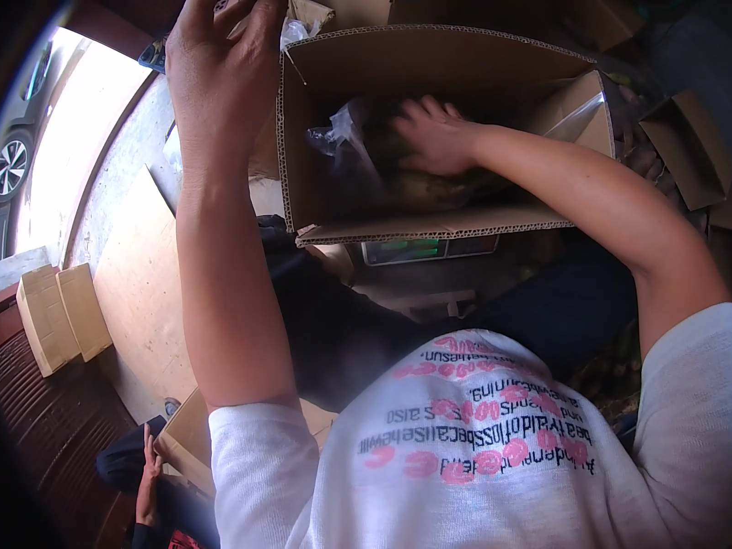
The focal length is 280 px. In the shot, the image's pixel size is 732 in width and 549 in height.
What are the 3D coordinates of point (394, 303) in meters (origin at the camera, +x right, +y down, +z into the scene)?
(0.068, 0.069, 0.663)

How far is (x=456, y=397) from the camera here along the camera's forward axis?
0.727 ft

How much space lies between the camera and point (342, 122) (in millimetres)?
197

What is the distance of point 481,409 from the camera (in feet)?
0.670

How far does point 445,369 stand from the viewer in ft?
0.868

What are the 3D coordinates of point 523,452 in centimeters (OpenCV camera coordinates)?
(10.5, 12.7, 14.5)

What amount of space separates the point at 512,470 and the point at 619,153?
0.822 m

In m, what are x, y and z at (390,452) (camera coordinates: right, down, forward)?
(0.014, 0.135, 0.183)

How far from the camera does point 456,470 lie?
16.5 cm

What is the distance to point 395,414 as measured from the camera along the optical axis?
0.218m

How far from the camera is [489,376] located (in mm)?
229

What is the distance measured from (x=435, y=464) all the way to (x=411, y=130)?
0.342m

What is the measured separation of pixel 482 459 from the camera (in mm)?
168

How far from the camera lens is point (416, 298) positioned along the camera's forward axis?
660 millimetres
